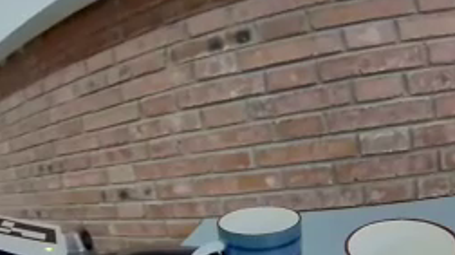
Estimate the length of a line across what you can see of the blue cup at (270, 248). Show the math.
Physical size ≈ 6.5 cm
Endpoints: (224, 248), (300, 248)
Size in pixels = 300 - 224 = 76 px
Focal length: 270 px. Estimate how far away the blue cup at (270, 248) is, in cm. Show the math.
Depth = focal length · physical size / size in pixels = 270 · 6.5 / 76 = 23.1 cm
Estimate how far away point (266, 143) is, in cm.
63.9
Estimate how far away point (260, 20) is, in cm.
59.0
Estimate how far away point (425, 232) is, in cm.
16.9
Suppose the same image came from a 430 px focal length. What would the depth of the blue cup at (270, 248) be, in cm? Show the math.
Depth = focal length · physical size / size in pixels = 430 · 6.5 / 76 = 36.8 cm
